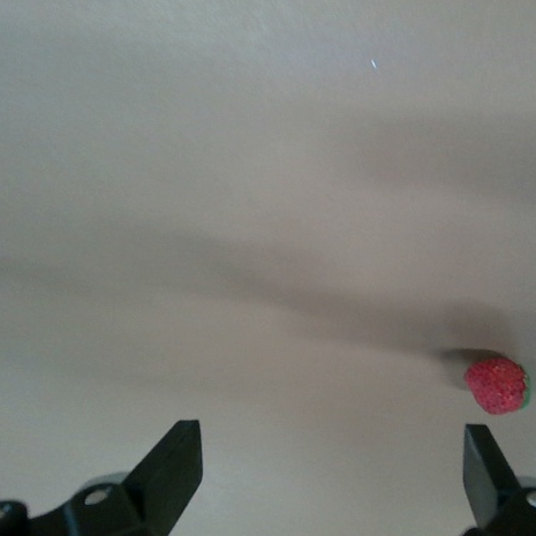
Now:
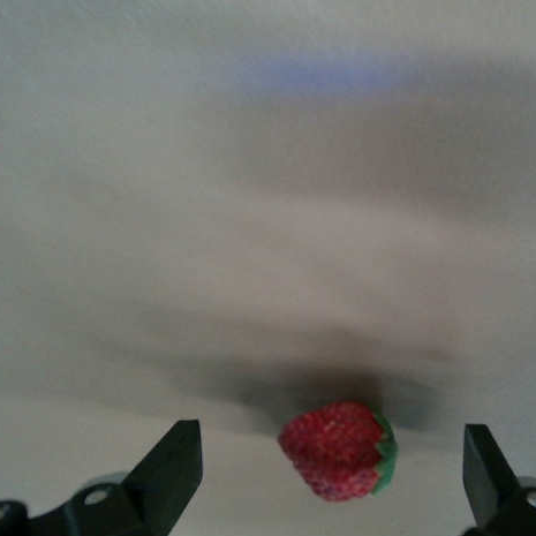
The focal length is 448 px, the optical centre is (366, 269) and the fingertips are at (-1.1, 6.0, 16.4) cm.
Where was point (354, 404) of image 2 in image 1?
[505, 357]
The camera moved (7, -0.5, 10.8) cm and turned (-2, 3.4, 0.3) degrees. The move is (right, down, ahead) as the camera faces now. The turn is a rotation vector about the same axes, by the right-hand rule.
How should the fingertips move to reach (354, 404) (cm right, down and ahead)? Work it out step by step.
Same point in image 1: (505, 357)
Lens distortion: small
Corrected for the turn = (505, 357) rotated by (2, -3.4, -0.3) degrees = (476, 339)
Parallax in x = 476 - 354 = 122 px
Pixels from centre = 476 - 366 = 110 px
Depth = (focal length * move right - pixels from centre * move ahead) / parallax = (448 * 7 - 110 * 10.8) / 122 = (3136 - 1188) / 122 = 1948 / 122 = 16.0 cm
Right of the camera = (x - centre x) * depth / focal length = (354 - 366) * 16.0 / 448 = -0.4 cm
Down from the camera = (y - centre y) * depth / focal length = (404 - 269) * 16.0 / 448 = 4.8 cm
From the fingertips = (right, down, depth) - fingertips = (-0.4, 4.8, 16.0) - (-1.1, 6.0, 16.4) = (0.7, -1.2, -0.4) cm
Is that point where the fingertips would close? maybe
